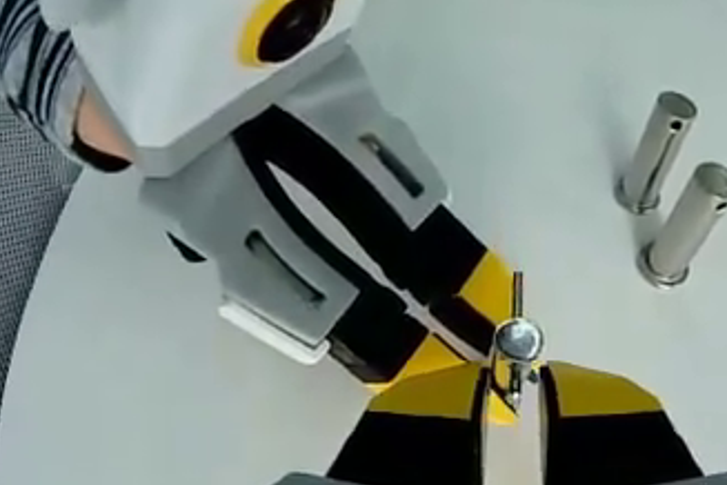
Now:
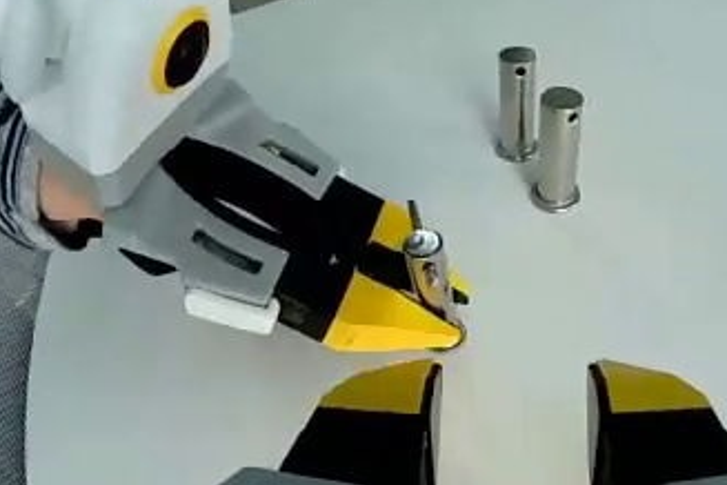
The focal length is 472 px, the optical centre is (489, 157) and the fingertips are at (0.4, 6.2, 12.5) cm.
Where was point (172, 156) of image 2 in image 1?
[249, 128]
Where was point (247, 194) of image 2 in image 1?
[329, 197]
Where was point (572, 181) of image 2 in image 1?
[687, 261]
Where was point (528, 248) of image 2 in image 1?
[623, 315]
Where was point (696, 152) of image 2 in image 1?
out of view
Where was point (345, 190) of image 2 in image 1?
[446, 224]
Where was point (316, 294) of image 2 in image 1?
[376, 350]
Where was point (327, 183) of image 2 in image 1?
[428, 212]
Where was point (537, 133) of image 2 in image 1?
[672, 199]
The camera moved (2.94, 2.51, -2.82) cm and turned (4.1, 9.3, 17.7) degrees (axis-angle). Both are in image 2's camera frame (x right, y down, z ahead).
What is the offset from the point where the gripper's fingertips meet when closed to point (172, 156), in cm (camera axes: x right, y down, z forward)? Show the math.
Same point in image 1: (249, 128)
Lens distortion: large, but it mostly cancels out here
Corrected for the turn = (249, 128) rotated by (-4.1, -9.3, -17.7) degrees = (151, 255)
Parallax in y = 255 - 156 = 99 px
Pixels from centre = 255 - 157 = 98 px
Depth = (focal length * move down - pixels from centre * move ahead) / parallax = (472 * 2.51 - 98 * (-2.82)) / 99 = (1184.72 - (-276.36)) / 99 = 1461.08 / 99 = 14.8 cm
Right of the camera ~ -12.0 cm
Down from the camera ~ 0.0 cm
From the fingertips = (right, down, depth) - fingertips = (-12.0, 0.0, 14.8) - (0.4, 6.2, 12.5) = (-12.4, -6.2, 2.3) cm
Is that point where the fingertips would close? no
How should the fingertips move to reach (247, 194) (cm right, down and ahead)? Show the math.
Same point in image 1: (329, 197)
Lens distortion: large, but it mostly cancels out here
Corrected for the turn = (329, 197) rotated by (-4.1, -9.3, -17.7) degrees = (264, 298)
Parallax in y = 298 - 194 = 104 px
Pixels from centre = 298 - 157 = 141 px
Depth = (focal length * move down - pixels from centre * move ahead) / parallax = (472 * 2.51 - 141 * (-2.82)) / 104 = (1184.72 - (-397.62)) / 104 = 1582.34 / 104 = 15.2 cm
Right of the camera ~ -8.6 cm
Down from the camera ~ 1.3 cm
From the fingertips = (right, down, depth) - fingertips = (-8.6, 1.3, 15.2) - (0.4, 6.2, 12.5) = (-9.0, -4.9, 2.7) cm
Is that point where the fingertips would close? no
